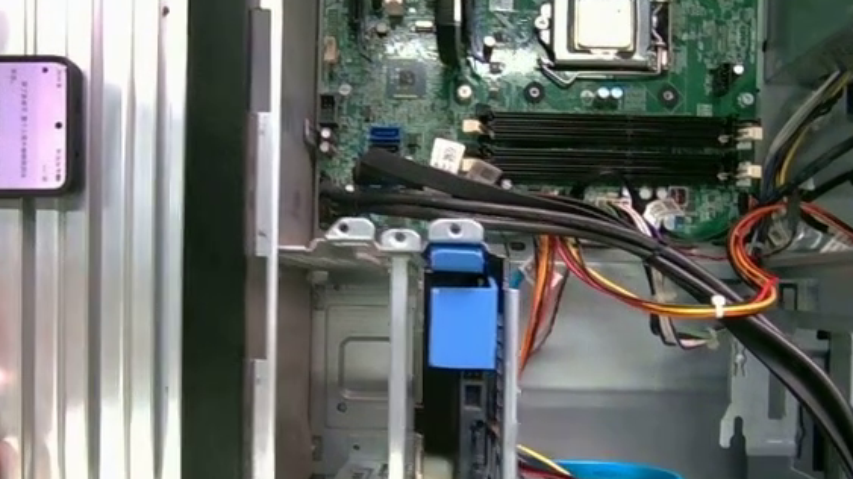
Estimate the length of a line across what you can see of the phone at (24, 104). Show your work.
Actual span ≈ 8.0 cm
Opposite edges: (24, 55), (24, 194)
Span in the image = 194 − 55 = 139 px
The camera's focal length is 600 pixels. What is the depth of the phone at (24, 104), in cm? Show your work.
Distance from the camera = focal length × actual span ÷ span in the image = 600 × 8.0 ÷ 139 = 34.5 cm
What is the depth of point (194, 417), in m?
0.178
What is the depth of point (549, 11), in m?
0.333
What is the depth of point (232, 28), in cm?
17.8
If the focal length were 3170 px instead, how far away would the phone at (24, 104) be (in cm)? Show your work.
Distance from the camera = focal length × actual span ÷ span in the image = 3170 × 8.0 ÷ 139 = 182.4 cm
